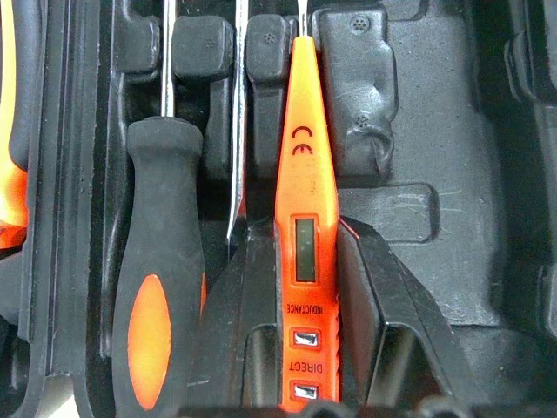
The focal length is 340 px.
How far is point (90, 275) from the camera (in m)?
0.09
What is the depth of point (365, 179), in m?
0.10
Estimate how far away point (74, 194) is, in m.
0.09
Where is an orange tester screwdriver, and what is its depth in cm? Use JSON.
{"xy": [304, 217], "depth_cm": 8.6}
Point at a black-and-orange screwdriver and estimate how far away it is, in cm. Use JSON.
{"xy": [162, 261], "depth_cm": 8.8}
